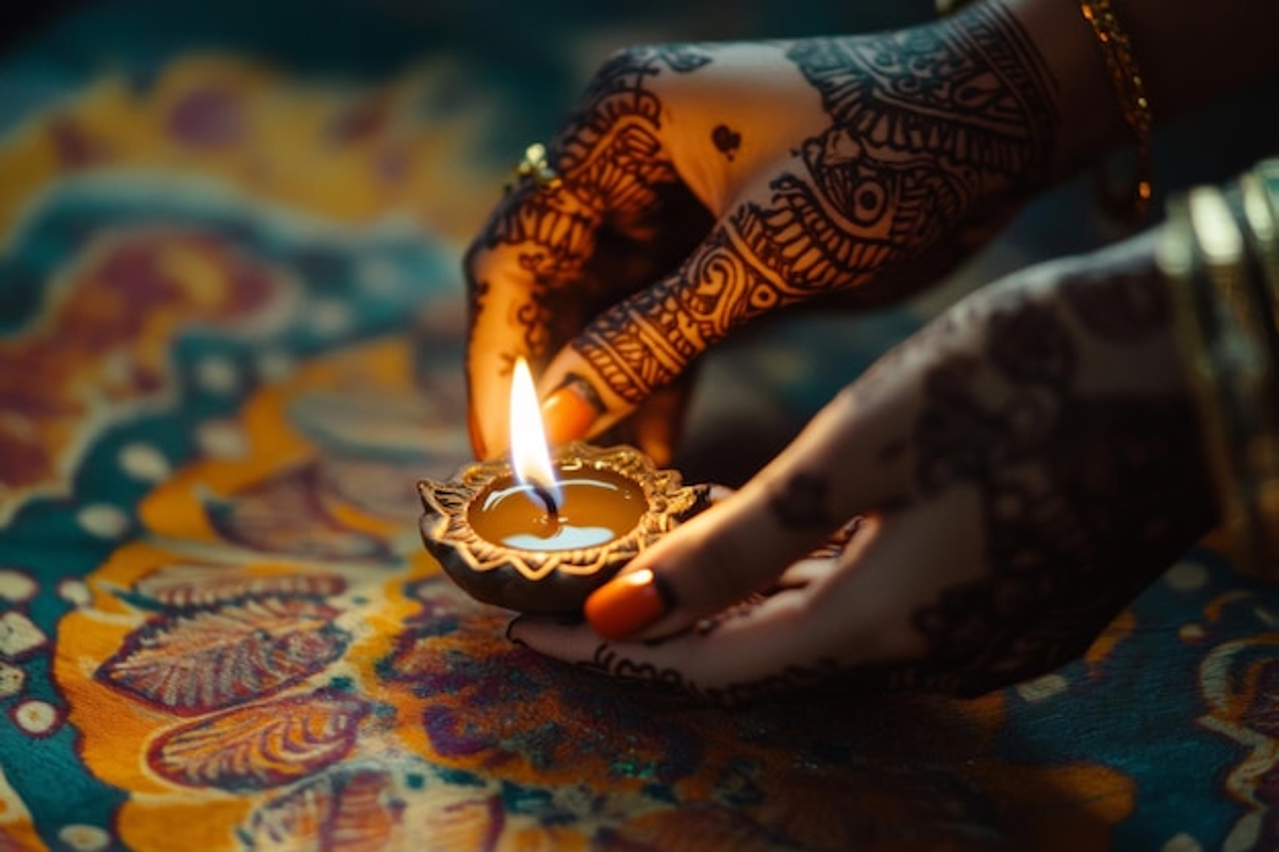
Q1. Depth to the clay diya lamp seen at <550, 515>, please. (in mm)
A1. about 413 millimeters

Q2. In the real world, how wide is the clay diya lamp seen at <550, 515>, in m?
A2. about 0.058 meters

